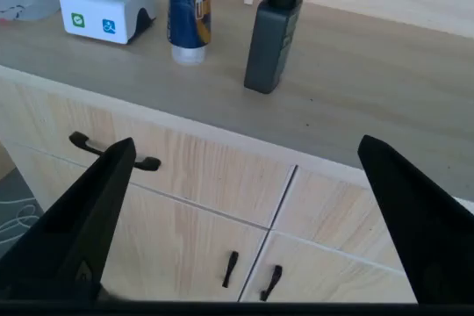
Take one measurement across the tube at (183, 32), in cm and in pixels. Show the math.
Actual span: about 5.4 cm
Opposite edges: (168, 32), (211, 32)
Span in the image = 211 - 168 = 43 px
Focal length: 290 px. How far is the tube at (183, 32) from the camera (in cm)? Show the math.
Depth = focal length * actual span / span in the image = 290 * 5.4 / 43 = 36.4 cm
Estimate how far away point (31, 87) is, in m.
0.349
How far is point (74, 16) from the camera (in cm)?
38.9
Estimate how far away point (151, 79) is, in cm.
35.7
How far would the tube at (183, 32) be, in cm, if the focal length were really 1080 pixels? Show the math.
Depth = focal length * actual span / span in the image = 1080 * 5.4 / 43 = 135.6 cm
